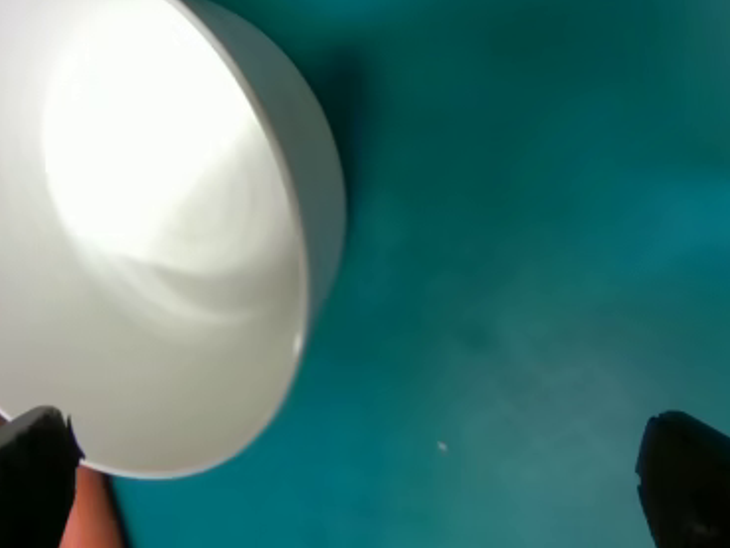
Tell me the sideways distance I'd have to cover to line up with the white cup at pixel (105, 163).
Left 7.0 centimetres.

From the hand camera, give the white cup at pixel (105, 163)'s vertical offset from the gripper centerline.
Up 0.9 centimetres.

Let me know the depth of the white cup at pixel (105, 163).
17.7 centimetres.

